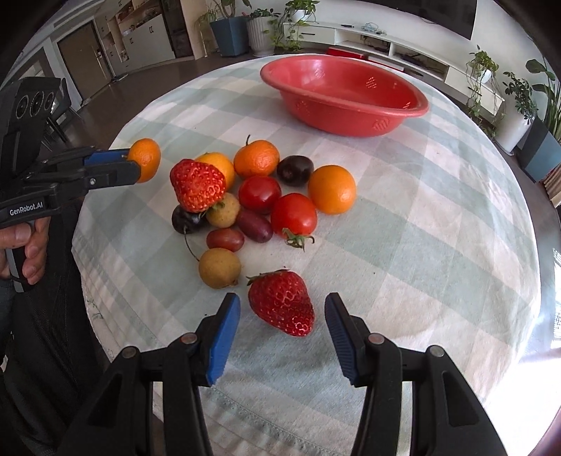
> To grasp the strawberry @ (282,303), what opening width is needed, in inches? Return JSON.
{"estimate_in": 1.3}
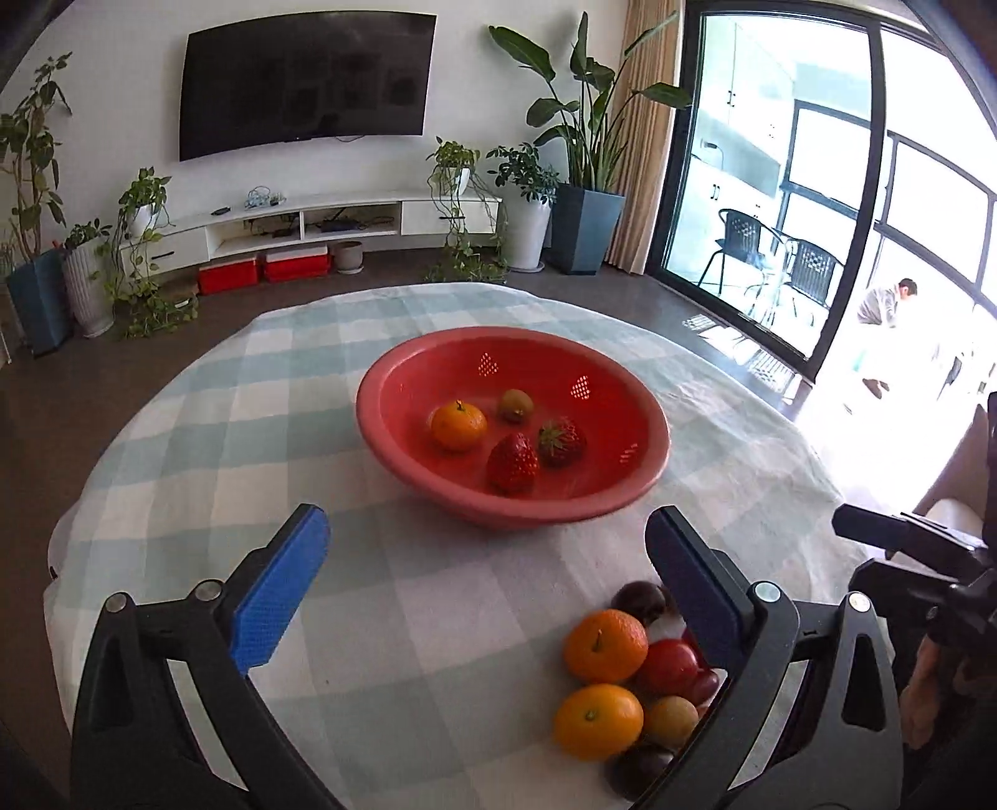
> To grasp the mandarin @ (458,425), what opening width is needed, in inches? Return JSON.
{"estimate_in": 1.5}
